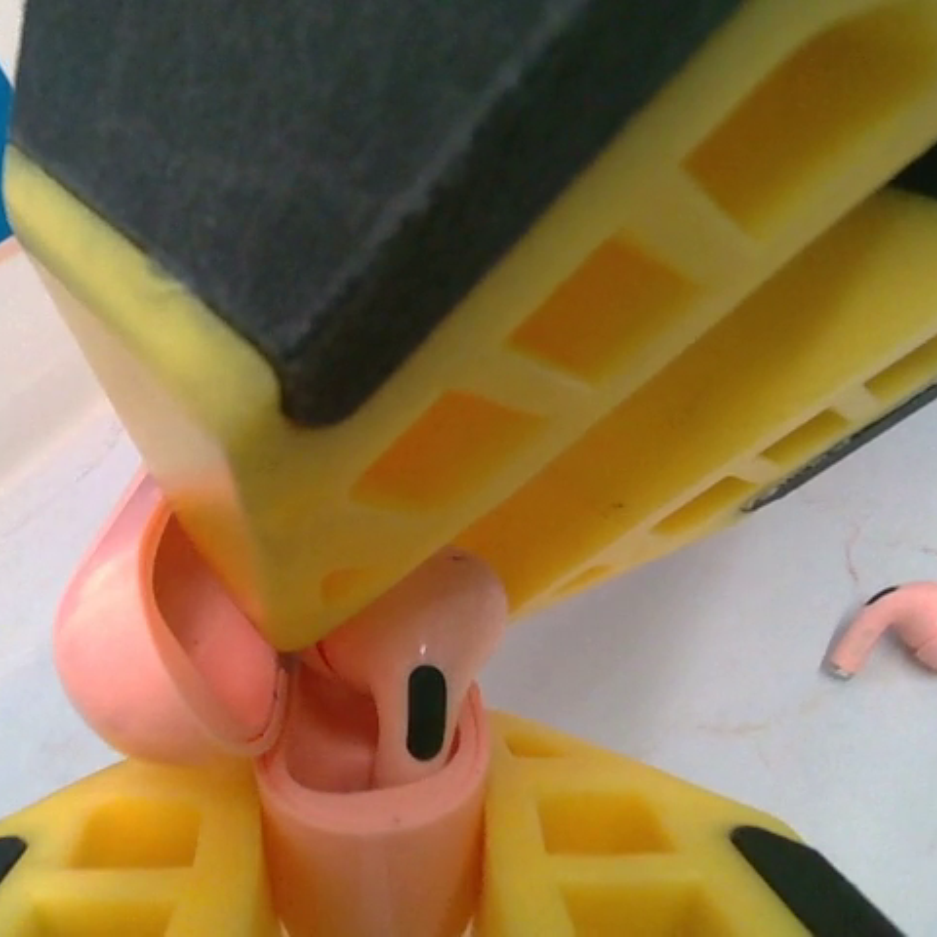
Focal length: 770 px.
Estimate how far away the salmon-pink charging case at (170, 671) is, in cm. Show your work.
Real span ≈ 2.0 cm
Opposite edges: (88, 557), (228, 752)
Span in pixels = sqrt((228 - 88)^2 + (752 - 557)^2) = 240 px
Distance = focal length * real span / span in pixels = 770 * 2.0 / 240 = 6.4 cm
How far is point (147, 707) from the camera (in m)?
0.061
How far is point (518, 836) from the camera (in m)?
0.065
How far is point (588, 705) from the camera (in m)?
0.211
